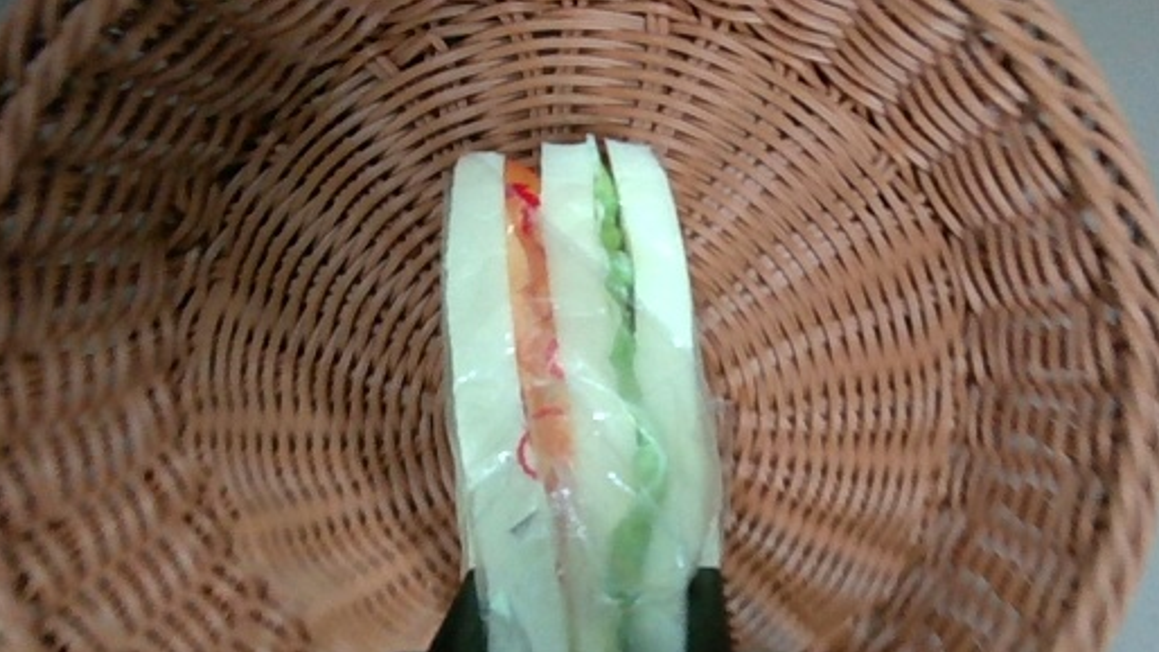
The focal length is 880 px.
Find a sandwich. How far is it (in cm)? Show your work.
Location: (578, 447)
Edge pixels: (456, 500), (719, 491)
Size in the image = sqrt((719 - 456)**2 + (500 - 491)**2) = 263 px
Real size ~ 4.6 cm
Depth = focal length * real size / size in the image = 880 * 4.6 / 263 = 15.4 cm
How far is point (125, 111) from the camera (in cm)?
19.4
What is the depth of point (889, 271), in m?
0.239
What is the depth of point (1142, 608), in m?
0.283
